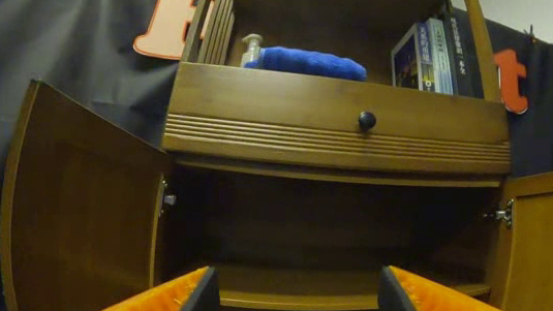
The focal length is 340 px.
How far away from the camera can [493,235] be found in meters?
0.439

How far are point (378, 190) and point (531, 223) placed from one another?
41.1cm

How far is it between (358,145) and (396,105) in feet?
0.306

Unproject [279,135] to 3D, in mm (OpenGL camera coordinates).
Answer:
(4, 29, -427)

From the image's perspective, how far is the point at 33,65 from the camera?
1.883 ft

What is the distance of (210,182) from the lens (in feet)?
2.423

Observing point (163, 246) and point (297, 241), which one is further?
point (297, 241)

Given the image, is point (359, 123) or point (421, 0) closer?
point (359, 123)

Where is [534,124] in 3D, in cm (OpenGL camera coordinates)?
(82.6, 8.8, -82.0)

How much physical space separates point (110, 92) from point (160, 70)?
150 mm

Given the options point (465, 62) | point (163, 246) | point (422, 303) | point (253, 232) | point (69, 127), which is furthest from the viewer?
point (253, 232)

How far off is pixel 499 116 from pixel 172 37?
80.9 centimetres

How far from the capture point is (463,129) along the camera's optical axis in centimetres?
44.5

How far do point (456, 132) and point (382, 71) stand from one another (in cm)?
40.7

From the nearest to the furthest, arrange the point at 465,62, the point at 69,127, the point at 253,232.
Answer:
the point at 69,127, the point at 465,62, the point at 253,232

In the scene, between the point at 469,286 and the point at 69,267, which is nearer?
the point at 69,267

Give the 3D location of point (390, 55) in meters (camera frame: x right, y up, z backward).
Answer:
(0.303, 0.301, -0.806)

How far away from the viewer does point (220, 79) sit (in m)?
0.442

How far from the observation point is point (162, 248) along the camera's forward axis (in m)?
0.426

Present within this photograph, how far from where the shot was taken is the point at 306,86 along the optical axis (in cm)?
45.0

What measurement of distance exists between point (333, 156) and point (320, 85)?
0.117m

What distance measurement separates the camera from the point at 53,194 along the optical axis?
0.195 meters

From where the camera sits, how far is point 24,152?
6.28 inches
